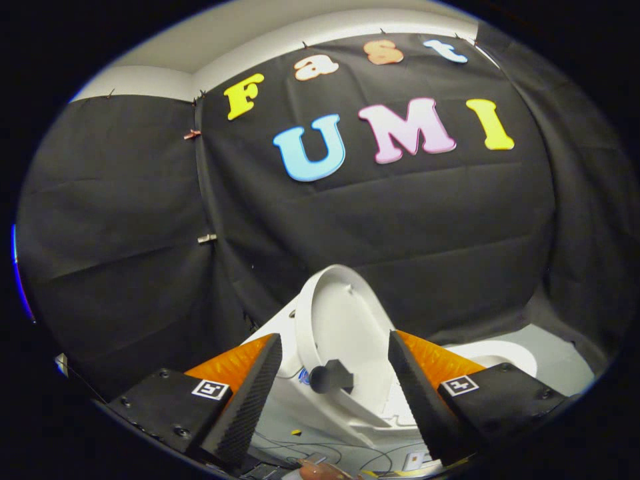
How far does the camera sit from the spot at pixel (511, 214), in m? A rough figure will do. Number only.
0.66
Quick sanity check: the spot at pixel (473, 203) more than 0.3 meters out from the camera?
yes
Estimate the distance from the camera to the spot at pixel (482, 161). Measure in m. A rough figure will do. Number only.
0.67
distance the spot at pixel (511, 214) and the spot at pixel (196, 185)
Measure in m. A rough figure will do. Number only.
1.51
